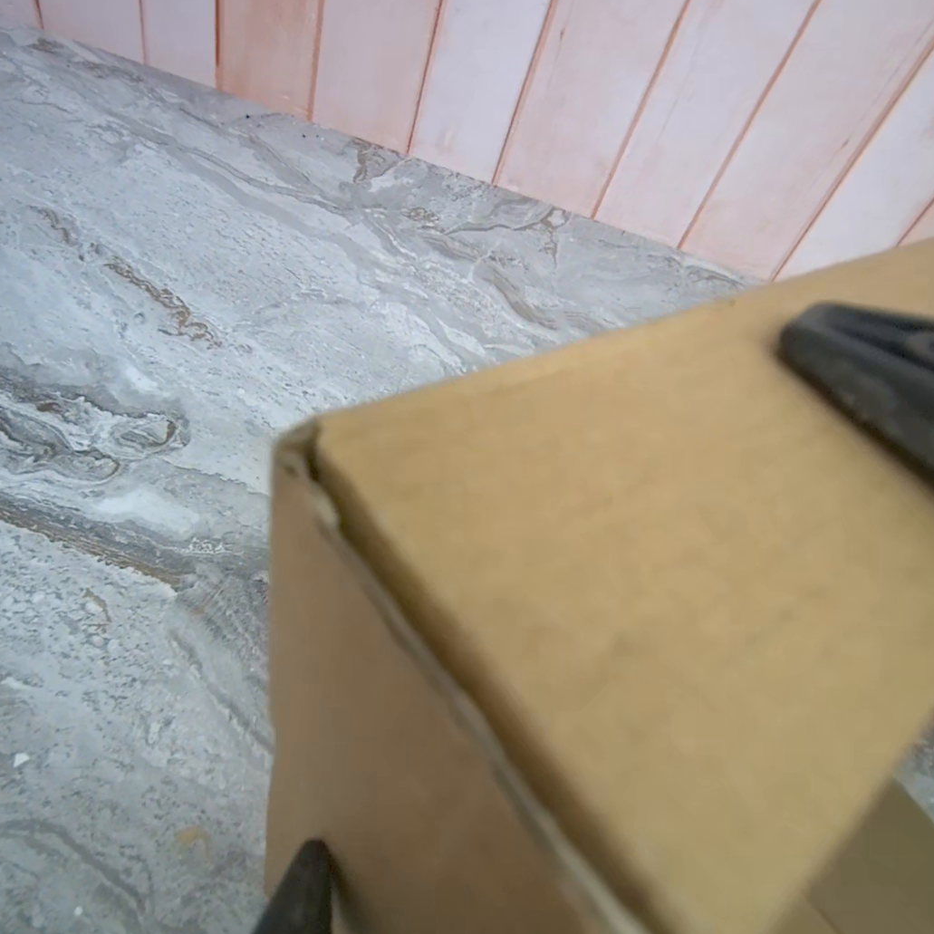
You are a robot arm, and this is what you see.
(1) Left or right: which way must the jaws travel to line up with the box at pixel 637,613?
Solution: Right
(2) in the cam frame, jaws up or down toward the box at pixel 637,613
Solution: Up
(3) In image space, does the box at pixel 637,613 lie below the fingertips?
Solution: No
